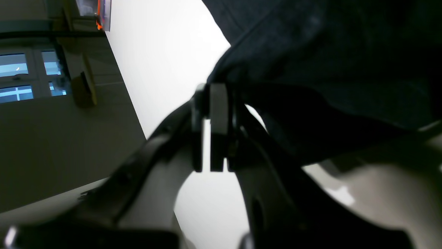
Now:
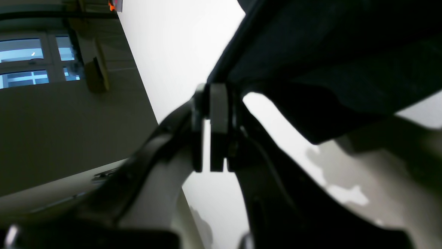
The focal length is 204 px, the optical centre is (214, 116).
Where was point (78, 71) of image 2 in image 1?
[65, 86]
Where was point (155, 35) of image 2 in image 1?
[142, 56]
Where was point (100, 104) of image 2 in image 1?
[87, 120]
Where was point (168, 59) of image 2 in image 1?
[156, 80]
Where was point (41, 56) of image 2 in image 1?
[26, 71]
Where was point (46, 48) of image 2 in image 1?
[31, 63]
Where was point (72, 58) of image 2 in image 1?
[58, 72]
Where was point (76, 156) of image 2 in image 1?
[61, 174]
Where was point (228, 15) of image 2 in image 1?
[212, 44]
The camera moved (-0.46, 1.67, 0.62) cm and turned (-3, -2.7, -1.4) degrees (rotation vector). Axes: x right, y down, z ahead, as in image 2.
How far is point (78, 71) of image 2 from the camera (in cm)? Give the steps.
In image 1: (65, 86)
Lens distortion: small
Without the rotation = (65, 86) rotated by (3, 2.7, 1.4) degrees = (79, 73)
Disparity in y = 73 - 71 = 2 px, too small to triangulate
Depth by eye ≈ 204.8 cm
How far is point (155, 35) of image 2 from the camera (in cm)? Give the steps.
In image 1: (142, 56)
Lens distortion: small
Without the rotation = (142, 56) rotated by (3, 2.7, 1.4) degrees = (153, 44)
Disparity in y = 44 - 35 = 9 px, too small to triangulate
Depth by eye ≈ 44.0 cm
